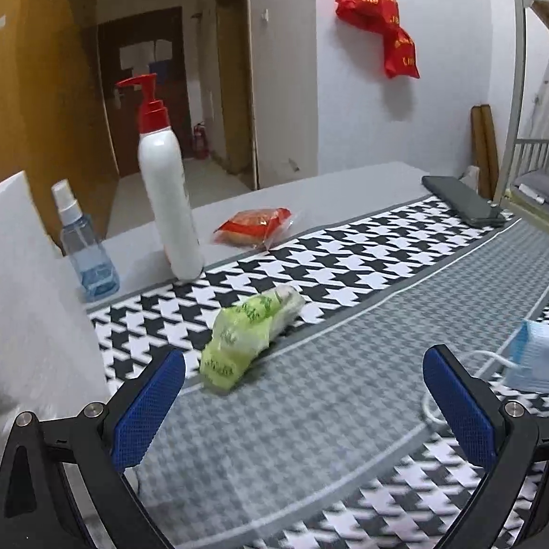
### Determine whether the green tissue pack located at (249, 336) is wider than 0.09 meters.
nope

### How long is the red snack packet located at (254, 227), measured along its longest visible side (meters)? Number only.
0.086

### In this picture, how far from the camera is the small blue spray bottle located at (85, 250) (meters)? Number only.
0.230

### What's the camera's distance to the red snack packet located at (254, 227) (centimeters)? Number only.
31.3

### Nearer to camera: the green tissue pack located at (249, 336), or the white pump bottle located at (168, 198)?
green tissue pack

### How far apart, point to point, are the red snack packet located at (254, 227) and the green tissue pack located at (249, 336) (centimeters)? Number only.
16.4

